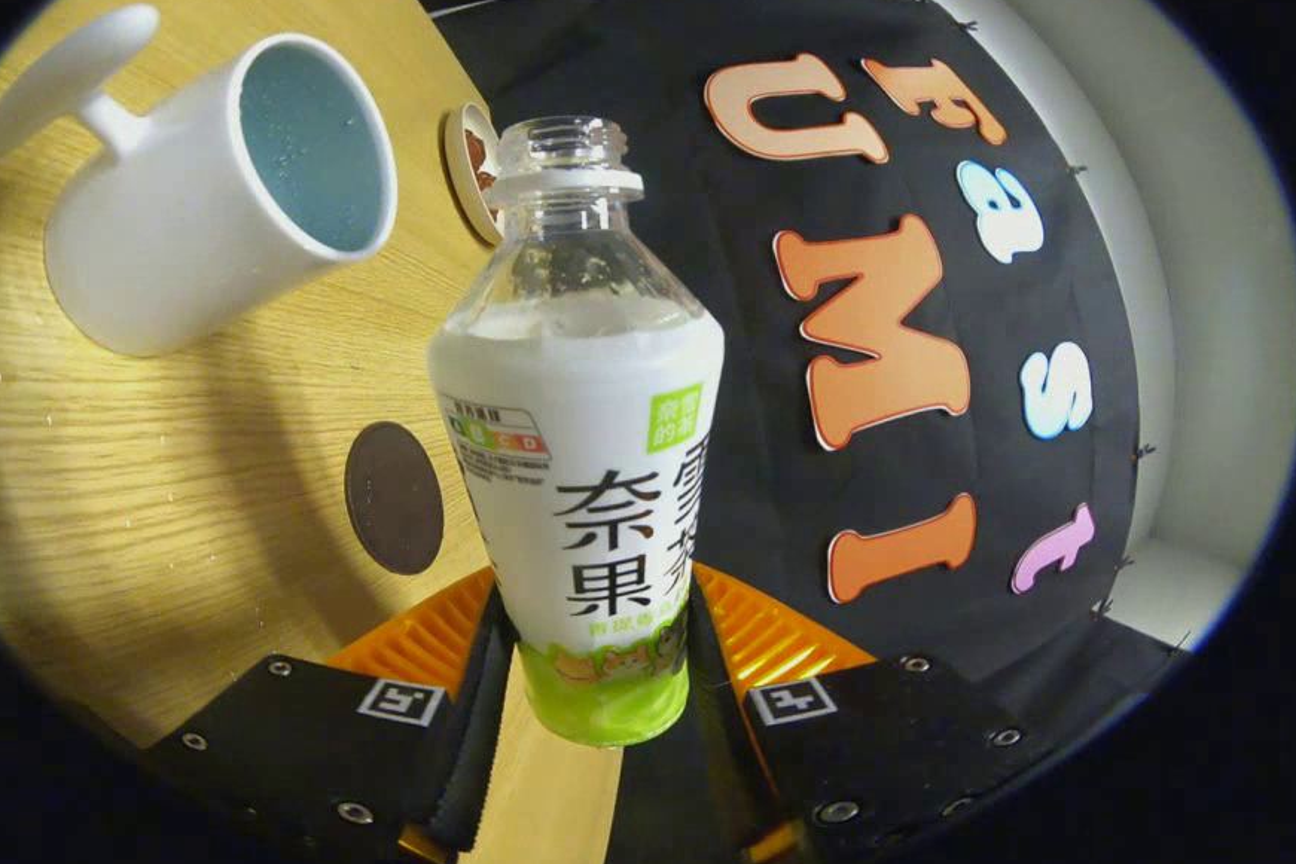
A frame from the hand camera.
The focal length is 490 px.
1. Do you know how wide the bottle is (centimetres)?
4.9 centimeters.
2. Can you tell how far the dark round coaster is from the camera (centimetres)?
25.5 centimeters.
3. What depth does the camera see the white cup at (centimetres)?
6.0 centimeters.
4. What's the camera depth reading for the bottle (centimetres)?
7.6 centimeters.
